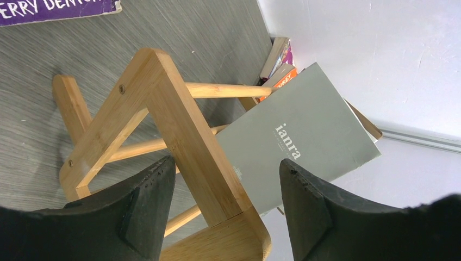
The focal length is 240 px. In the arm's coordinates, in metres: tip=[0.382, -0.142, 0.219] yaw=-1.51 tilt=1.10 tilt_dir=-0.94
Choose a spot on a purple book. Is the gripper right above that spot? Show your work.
Purple book: pixel (19, 11)
Going straight down, the gripper lands at: (67, 113)
Gap right in the image ≈ -0.023 m
Gap up in the image ≈ 0.093 m
Image right, in the arm's axes = (cos(yaw), sin(yaw)) = (cos(-1.51), sin(-1.51)) = (0.061, -0.998)
Image up, in the arm's axes = (-sin(yaw), cos(yaw)) = (0.998, 0.061)
Move = gap right × image right + gap up × image up = -0.023 × (0.061, -0.998) + 0.093 × (0.998, 0.061) = (0.091, 0.029) m
New position = tip + move = (0.382, -0.142) + (0.091, 0.029) = (0.473, -0.113) m
Distance to move = √(0.091² + 0.029²) = 0.096 m
Lined up (within 0.02 m)? 0.096 ≥ 0.02, so no
